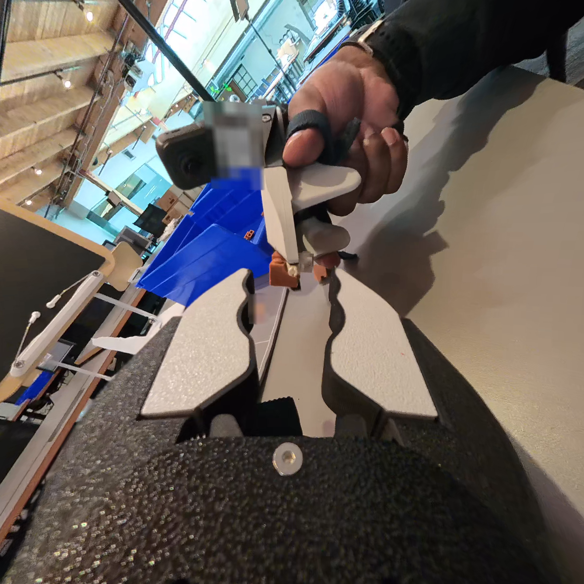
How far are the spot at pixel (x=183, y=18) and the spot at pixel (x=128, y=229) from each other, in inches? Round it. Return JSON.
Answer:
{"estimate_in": 196}
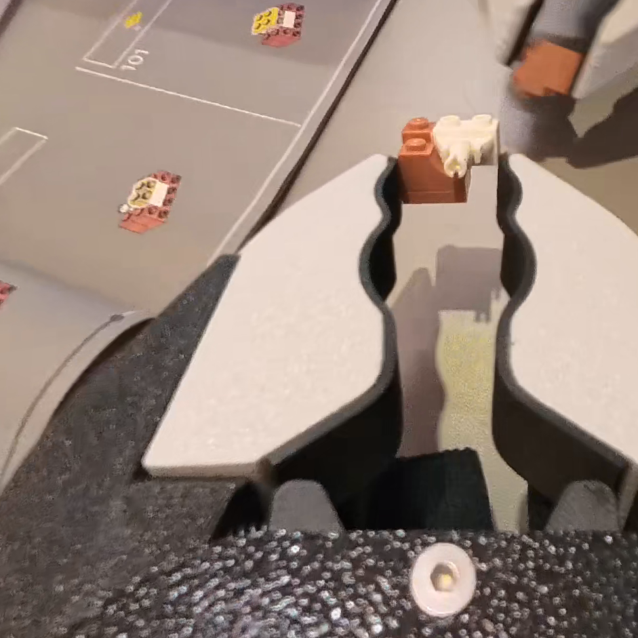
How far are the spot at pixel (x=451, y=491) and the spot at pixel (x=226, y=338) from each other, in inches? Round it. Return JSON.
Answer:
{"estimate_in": 4}
